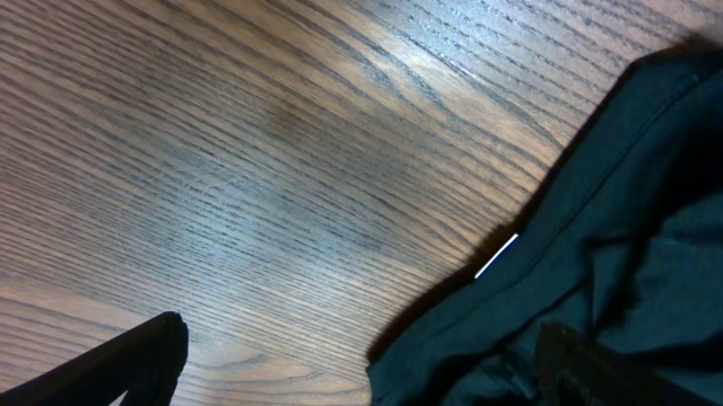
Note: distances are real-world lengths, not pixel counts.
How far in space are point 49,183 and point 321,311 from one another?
122 millimetres

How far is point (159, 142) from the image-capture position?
0.133 metres

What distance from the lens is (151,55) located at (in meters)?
0.120

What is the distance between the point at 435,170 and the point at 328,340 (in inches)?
4.05

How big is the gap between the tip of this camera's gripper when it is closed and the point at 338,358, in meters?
0.109

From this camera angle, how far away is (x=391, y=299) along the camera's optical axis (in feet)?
0.576

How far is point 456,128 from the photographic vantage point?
138 millimetres

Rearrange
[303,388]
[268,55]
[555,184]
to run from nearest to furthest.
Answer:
[268,55]
[555,184]
[303,388]

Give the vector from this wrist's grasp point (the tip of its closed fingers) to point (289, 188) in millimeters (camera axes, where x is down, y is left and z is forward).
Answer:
(-40, 28, 50)

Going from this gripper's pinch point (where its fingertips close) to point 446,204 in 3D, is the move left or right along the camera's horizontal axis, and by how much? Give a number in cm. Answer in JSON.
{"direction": "right", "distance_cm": 3.6}

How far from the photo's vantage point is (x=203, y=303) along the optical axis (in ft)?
0.558

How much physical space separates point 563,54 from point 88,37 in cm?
15.8

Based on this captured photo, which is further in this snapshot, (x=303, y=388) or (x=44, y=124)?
(x=303, y=388)

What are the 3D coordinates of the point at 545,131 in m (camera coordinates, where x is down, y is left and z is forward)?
(-0.028, -0.070, 0.141)

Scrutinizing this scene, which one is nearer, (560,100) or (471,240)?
(560,100)

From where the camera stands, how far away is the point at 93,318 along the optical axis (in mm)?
170

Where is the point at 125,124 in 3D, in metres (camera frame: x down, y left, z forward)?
(-0.028, 0.085, 0.130)

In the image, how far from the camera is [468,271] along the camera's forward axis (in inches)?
6.72

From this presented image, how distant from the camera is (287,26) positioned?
0.388 ft

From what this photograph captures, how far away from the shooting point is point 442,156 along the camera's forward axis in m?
0.143

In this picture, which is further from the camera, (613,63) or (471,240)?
(471,240)

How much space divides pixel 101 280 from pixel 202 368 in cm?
6.8

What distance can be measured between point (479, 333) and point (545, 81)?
124mm

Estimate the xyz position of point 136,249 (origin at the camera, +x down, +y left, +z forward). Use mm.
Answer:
(19, 96, 154)

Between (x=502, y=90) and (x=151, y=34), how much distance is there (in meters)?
0.120

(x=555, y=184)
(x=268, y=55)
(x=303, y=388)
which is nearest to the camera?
(x=268, y=55)

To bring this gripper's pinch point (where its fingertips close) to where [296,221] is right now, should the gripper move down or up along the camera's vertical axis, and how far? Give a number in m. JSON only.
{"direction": "up", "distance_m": 0.026}
